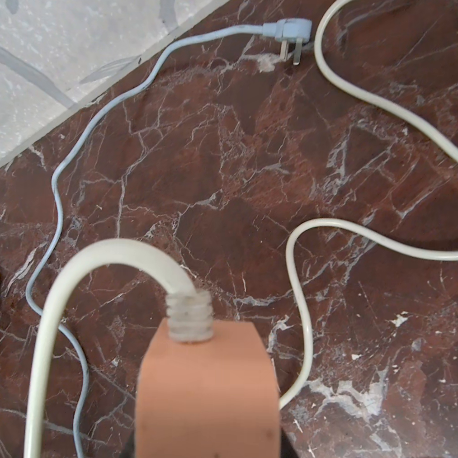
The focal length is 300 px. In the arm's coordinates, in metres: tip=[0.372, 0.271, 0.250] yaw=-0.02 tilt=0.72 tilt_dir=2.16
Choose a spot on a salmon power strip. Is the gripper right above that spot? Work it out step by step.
Salmon power strip: at (204, 392)
Where the gripper would land: (207, 426)
Offset right in the picture ≈ 0.011 m
Offset up in the picture ≈ 0.018 m
Picture right, in the arm's axes = (cos(yaw), sin(yaw)) = (cos(-0.02), sin(-0.02)) = (1.000, -0.020)
Picture up, in the arm's axes = (-sin(yaw), cos(yaw)) = (0.020, 1.000)
Move = offset right × picture right + offset up × picture up = 0.011 × (1.000, -0.020) + 0.018 × (0.020, 1.000) = (0.011, 0.018) m
Goal = tip + move = (0.372, 0.271) + (0.011, 0.018) = (0.383, 0.289) m
Distance to move = √(0.011² + 0.018²) = 0.021 m
Lined up (within 0.02 m)? 0.021 ≥ 0.02, so no
